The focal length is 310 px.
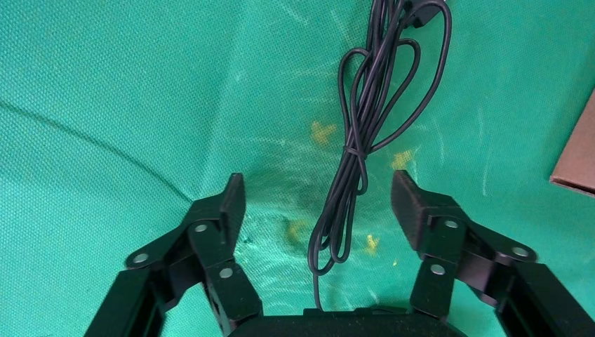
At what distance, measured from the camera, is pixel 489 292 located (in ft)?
0.339

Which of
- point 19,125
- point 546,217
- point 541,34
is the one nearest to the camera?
point 19,125

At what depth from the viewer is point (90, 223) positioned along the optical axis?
0.153 m

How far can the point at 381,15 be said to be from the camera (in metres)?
0.153

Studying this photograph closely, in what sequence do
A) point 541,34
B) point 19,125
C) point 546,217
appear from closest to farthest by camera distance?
point 19,125, point 541,34, point 546,217

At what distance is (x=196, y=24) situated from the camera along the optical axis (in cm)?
14.1

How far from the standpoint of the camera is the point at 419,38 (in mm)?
171

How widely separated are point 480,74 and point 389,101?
0.070 metres

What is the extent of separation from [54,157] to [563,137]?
12.50 inches

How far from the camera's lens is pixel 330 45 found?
159 mm

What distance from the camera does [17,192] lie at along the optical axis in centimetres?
14.1

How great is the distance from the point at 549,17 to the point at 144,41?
234mm

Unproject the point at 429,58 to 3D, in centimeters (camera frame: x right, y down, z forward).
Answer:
(7.5, -6.6, 17.6)

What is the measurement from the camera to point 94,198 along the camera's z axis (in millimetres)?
150

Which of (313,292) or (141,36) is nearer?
(141,36)

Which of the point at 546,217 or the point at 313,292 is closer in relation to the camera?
the point at 313,292

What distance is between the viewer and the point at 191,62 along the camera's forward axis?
0.474 feet

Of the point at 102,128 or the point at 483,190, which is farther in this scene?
the point at 483,190

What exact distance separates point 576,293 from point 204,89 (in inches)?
14.35

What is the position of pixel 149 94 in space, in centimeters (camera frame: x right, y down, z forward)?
(-7.1, -3.7, 14.4)

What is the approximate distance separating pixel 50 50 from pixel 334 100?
0.132 meters

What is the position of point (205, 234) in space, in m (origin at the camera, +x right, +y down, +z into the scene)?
(-0.032, 0.022, 0.106)

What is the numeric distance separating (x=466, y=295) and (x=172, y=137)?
0.807ft
